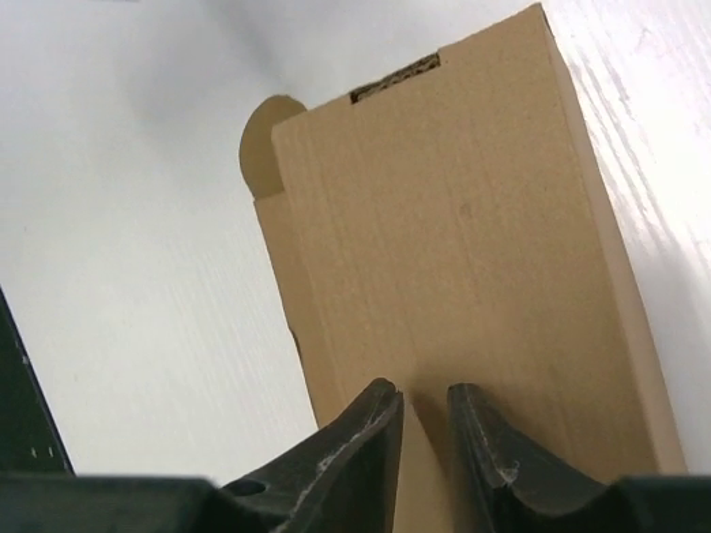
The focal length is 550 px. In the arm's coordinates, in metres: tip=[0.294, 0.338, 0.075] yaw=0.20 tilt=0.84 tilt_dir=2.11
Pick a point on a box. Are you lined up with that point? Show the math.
Box: at (440, 225)
Spot straight below the gripper: (432, 387)
Gap right in the picture ≈ 0.002 m
Gap up in the picture ≈ 0.045 m
Picture right, in the arm's axes = (cos(yaw), sin(yaw)) = (cos(0.20), sin(0.20)) = (0.980, 0.199)
Picture up, in the arm's axes = (-sin(yaw), cos(yaw)) = (-0.199, 0.980)
Move = gap right * picture right + gap up * picture up = 0.002 * (0.980, 0.199) + 0.045 * (-0.199, 0.980) = (-0.007, 0.044) m
Target = tip + move = (0.294, 0.338) + (-0.007, 0.044) = (0.287, 0.382) m
Length of the move = sqrt((-0.007)^2 + 0.044^2) = 0.045 m
Lined up (within 0.02 m)? 0.045 >= 0.02, so no
